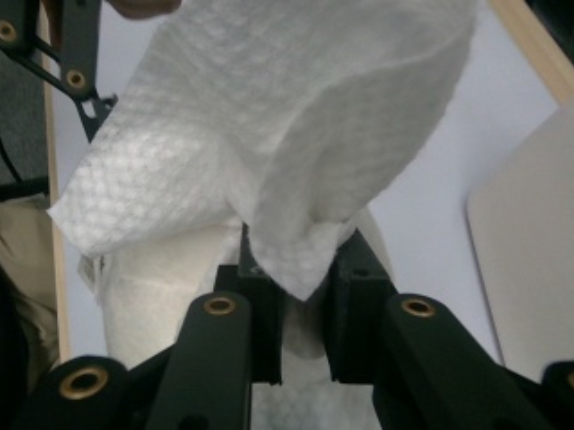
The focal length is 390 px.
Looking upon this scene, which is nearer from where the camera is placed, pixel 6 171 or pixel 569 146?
pixel 569 146

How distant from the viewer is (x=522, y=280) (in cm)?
28.4

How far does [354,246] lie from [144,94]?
6.0cm

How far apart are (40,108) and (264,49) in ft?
4.238

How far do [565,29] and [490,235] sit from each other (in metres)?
1.542

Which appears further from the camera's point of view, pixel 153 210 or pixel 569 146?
pixel 569 146

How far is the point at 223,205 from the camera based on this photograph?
9.3cm

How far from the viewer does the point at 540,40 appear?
50.4 cm

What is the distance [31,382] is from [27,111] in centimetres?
101.4

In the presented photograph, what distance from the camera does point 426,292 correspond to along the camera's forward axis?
1.063 ft

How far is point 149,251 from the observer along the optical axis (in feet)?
0.345

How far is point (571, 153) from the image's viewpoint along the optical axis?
9.63 inches

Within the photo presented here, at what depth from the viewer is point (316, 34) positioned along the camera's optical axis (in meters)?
0.071

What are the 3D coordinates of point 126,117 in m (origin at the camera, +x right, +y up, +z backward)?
(-0.038, 0.023, -0.090)

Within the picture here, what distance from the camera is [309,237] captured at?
0.258ft

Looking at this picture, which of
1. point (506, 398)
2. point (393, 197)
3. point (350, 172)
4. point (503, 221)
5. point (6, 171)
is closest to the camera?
point (506, 398)

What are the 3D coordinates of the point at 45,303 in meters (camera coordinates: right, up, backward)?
(-0.251, -0.093, -0.386)

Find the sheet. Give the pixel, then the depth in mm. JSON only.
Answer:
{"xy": [298, 269], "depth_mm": 77}
